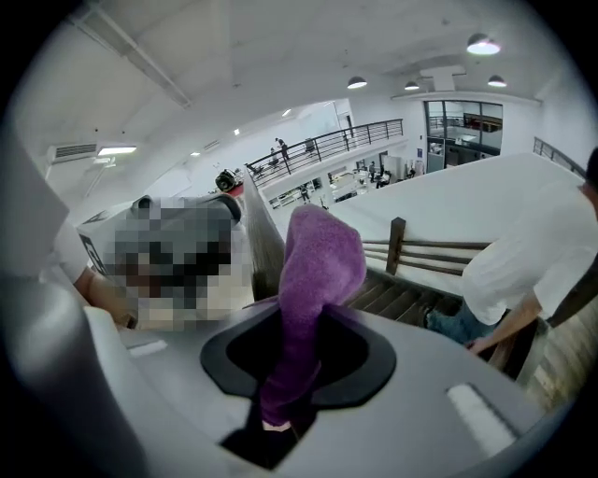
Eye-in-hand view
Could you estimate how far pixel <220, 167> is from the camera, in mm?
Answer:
Estimated at 6949 mm.
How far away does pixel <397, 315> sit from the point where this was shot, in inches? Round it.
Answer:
Looks like 54 in.
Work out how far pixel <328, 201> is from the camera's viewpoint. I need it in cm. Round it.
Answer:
Maybe 551 cm.
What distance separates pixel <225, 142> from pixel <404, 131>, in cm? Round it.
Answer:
It comes to 931 cm.
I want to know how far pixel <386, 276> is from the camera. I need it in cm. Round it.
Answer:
Approximately 228 cm.
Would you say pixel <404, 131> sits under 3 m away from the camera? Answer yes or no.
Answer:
no
